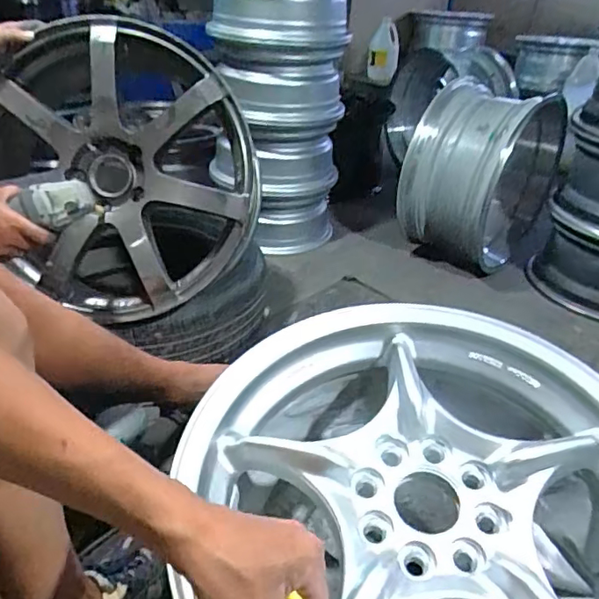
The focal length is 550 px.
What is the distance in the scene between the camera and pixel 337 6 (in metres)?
1.183

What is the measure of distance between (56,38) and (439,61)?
1.585 meters

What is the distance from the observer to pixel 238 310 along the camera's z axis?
1.048 metres

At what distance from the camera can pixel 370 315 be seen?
56.2 cm

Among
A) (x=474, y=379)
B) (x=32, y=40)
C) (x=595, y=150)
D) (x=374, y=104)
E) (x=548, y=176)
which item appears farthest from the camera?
(x=374, y=104)

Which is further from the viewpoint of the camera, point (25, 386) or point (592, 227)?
point (592, 227)

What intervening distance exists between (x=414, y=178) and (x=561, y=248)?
0.403m

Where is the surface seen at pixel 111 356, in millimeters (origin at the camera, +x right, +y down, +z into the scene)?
(-270, 82, 791)

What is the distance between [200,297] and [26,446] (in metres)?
0.682

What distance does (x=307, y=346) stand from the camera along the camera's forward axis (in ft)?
1.805

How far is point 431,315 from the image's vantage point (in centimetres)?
56.4

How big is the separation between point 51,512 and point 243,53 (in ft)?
3.503

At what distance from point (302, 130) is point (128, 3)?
56.19 inches

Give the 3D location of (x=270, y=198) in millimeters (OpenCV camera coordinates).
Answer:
(-76, -261, 1428)

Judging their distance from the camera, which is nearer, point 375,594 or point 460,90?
point 375,594

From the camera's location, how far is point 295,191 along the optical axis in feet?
4.762

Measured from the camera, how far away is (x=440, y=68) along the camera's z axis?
6.823 feet

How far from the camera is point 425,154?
138.1 cm

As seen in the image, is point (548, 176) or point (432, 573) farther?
point (548, 176)

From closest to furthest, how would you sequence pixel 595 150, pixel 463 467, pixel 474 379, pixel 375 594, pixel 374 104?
1. pixel 375 594
2. pixel 463 467
3. pixel 474 379
4. pixel 595 150
5. pixel 374 104

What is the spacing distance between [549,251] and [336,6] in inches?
31.08

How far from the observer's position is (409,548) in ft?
1.379

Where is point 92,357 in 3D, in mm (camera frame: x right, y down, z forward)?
(-294, 82, 782)
